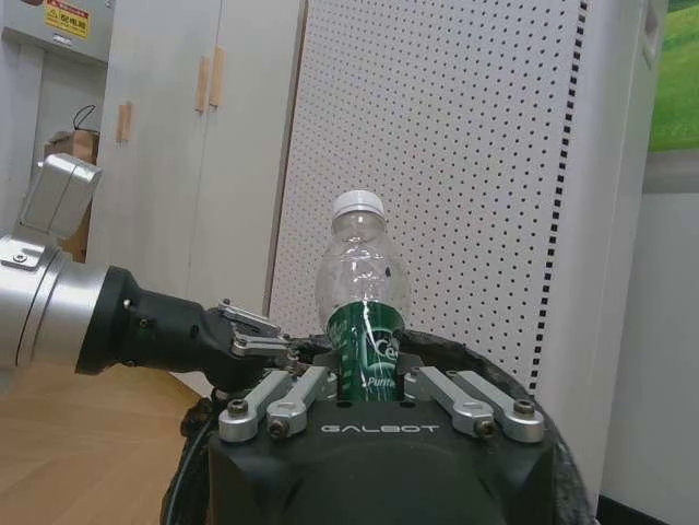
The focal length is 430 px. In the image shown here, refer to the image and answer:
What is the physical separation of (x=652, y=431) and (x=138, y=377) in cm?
140.1

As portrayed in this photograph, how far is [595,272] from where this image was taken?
511mm

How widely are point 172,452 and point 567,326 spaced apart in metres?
0.876

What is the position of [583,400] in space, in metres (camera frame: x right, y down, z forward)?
(0.301, 0.170, 0.533)

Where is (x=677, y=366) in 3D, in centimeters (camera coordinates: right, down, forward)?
(63.3, 19.3, 80.4)

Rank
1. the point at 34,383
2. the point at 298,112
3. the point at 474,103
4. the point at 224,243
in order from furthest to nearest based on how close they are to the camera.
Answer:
the point at 34,383 → the point at 224,243 → the point at 298,112 → the point at 474,103

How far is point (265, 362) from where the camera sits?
29.0cm

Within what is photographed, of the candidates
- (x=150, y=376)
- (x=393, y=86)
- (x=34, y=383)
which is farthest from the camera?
(x=150, y=376)

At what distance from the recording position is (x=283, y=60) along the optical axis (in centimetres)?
95.4

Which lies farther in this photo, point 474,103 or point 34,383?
point 34,383

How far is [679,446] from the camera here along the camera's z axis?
793mm

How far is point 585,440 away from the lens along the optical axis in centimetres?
56.4

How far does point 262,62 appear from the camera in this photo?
1.020 metres

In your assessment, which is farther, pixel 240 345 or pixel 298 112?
pixel 298 112

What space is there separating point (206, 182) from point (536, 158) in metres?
0.914

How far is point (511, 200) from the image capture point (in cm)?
51.2

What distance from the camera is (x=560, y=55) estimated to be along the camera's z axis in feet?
1.598

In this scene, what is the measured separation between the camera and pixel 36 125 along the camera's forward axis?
7.376 ft

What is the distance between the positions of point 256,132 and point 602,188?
2.480ft

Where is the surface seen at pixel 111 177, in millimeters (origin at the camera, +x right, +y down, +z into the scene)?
(-988, -373, 1809)

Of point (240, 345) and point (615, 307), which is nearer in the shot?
point (240, 345)

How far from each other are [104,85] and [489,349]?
2.656 meters

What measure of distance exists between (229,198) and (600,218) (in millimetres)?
830
